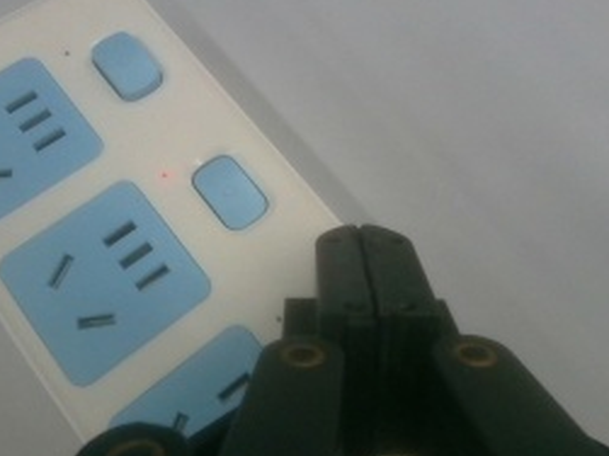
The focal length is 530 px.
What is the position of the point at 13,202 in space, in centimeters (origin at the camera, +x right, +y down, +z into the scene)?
(-6.4, -0.6, 11.7)

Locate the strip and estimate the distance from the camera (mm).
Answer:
[100, 246], 115 mm

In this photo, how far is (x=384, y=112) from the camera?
0.539ft

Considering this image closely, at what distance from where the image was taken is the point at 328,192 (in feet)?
0.507

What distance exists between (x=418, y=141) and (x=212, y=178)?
7.0 centimetres

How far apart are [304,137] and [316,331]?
3.50 inches

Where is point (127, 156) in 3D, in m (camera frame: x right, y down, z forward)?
(-0.041, -0.017, 0.123)

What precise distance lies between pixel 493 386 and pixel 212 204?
0.246 feet

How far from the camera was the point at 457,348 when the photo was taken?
7.2cm

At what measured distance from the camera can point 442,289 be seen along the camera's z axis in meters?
0.147

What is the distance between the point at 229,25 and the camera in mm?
171

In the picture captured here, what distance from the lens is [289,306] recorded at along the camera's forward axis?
0.099 metres

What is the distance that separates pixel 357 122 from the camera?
16.3cm

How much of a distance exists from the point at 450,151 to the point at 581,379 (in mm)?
74

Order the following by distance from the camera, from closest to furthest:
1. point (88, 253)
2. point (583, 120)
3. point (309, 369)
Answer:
point (309, 369), point (88, 253), point (583, 120)

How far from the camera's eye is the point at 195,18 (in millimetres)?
171

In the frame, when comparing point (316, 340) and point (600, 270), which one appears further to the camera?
point (600, 270)

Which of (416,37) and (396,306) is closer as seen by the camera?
(396,306)
